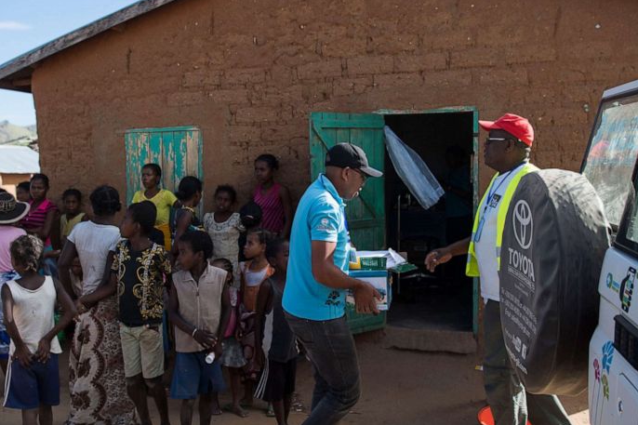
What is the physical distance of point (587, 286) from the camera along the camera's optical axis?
7.57 feet

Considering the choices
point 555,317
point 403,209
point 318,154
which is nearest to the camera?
point 555,317

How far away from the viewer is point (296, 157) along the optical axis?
6.32 m

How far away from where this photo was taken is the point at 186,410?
158 inches

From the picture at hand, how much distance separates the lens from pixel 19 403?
12.5ft

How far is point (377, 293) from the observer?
316 cm

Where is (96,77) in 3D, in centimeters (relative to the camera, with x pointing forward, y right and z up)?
(726, -249, 151)

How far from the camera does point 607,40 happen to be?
537 cm

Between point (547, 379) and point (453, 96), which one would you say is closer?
point (547, 379)

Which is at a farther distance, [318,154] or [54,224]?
[54,224]

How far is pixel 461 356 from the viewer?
234 inches

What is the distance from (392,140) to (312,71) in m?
1.02

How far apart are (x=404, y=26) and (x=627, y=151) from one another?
8.90ft

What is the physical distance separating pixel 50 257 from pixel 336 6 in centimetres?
378

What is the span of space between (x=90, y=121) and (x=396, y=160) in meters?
3.57

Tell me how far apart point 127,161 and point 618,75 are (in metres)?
4.89

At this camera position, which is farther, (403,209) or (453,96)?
(403,209)

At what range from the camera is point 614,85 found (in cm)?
536

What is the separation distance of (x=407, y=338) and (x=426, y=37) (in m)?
2.77

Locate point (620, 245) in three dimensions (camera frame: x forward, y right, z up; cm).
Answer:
(223, 103, -11)

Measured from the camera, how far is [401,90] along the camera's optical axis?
5.98 metres

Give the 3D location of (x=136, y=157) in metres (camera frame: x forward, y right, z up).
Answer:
(7.04, -1.98, 0.60)

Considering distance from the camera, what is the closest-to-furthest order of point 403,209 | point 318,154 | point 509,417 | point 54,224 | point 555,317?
point 555,317 < point 509,417 < point 318,154 < point 54,224 < point 403,209
